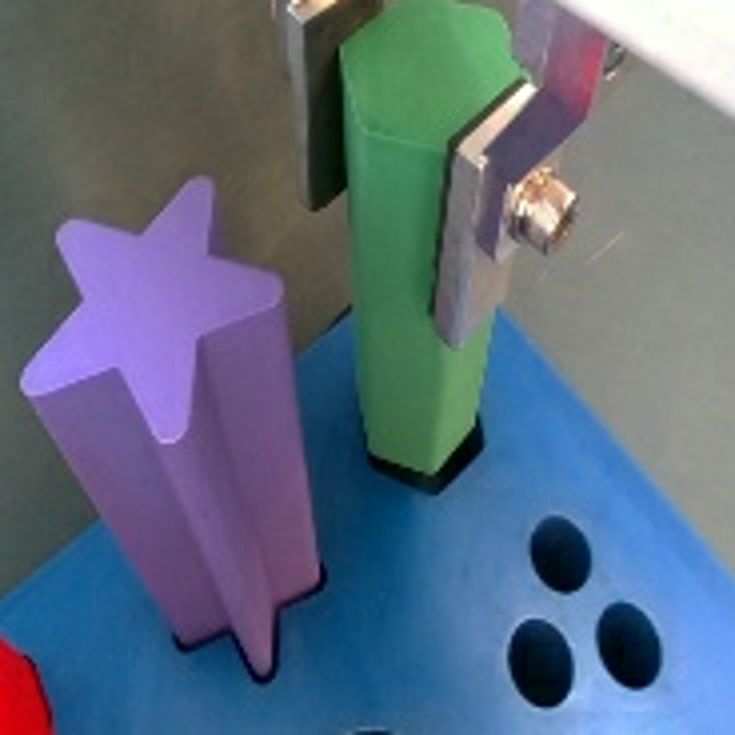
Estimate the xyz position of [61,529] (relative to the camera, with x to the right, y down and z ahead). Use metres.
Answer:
(-0.111, 0.044, 0.223)

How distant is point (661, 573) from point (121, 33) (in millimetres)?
229

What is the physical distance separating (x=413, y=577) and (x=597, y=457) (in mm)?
69

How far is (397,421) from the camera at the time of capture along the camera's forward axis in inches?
7.30

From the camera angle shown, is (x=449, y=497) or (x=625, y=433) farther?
(x=625, y=433)

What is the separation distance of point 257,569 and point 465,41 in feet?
0.348

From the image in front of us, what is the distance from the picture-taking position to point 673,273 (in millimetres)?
306

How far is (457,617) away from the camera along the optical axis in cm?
18.4

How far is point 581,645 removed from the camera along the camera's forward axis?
7.11 inches

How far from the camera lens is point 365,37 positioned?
0.444ft

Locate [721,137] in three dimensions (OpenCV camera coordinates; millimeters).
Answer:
(197, -96, 349)

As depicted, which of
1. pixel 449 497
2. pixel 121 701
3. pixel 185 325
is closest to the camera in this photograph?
pixel 185 325

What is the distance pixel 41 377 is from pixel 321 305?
18.5cm

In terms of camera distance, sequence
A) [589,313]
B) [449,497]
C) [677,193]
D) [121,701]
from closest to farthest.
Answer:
[121,701]
[449,497]
[589,313]
[677,193]

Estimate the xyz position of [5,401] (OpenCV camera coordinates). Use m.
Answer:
(-0.124, 0.009, 0.211)

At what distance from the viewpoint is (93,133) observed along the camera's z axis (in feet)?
0.731

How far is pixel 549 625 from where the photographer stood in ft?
0.603

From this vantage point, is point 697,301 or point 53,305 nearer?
point 53,305

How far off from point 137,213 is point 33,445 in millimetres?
73

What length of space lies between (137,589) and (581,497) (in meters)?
0.139

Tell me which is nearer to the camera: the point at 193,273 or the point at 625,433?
the point at 193,273

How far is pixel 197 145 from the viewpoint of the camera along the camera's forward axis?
0.245m

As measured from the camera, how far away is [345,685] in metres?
0.176
